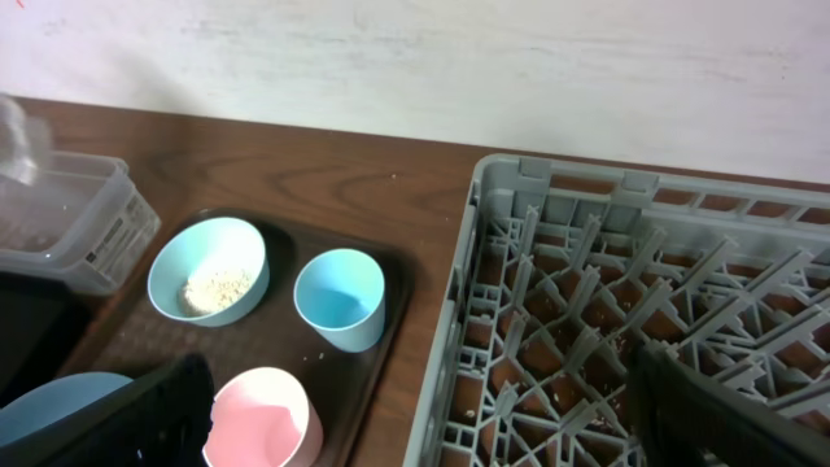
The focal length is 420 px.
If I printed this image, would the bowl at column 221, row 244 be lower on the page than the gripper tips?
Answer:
No.
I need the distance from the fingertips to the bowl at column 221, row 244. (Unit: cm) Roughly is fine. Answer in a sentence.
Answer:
The separation between the fingertips and the bowl at column 221, row 244 measures 43 cm.
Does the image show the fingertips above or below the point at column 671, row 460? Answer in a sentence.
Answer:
The fingertips appear above the point at column 671, row 460 in the image.
